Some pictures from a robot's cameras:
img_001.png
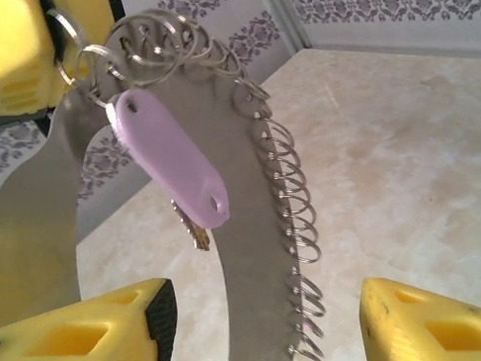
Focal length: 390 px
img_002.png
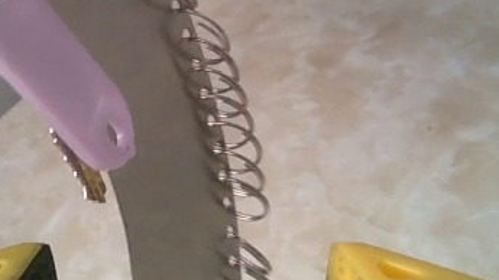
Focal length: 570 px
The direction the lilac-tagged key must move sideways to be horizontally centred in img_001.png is right.
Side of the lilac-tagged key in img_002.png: left.
